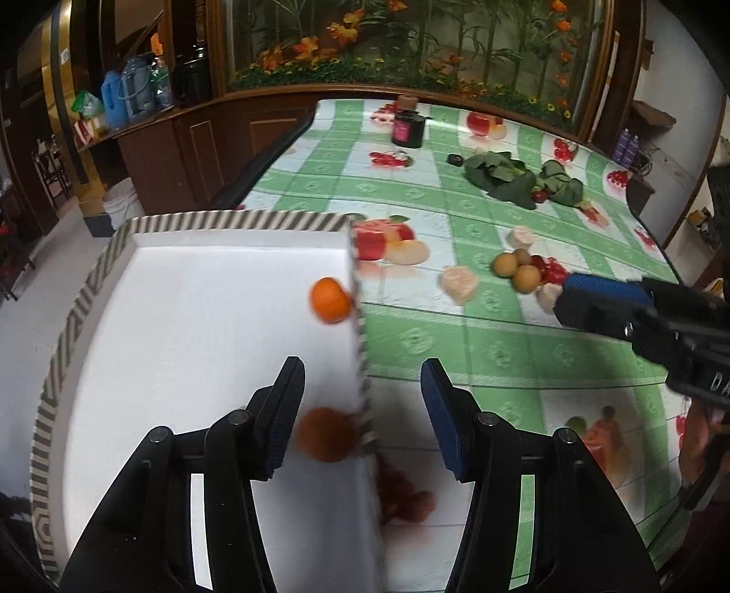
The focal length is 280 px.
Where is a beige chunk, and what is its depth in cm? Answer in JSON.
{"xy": [460, 283], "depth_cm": 21.3}
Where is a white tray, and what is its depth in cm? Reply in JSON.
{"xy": [183, 322], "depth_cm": 17.9}
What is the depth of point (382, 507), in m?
0.125
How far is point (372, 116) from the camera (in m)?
0.482
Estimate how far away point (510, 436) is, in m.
0.066
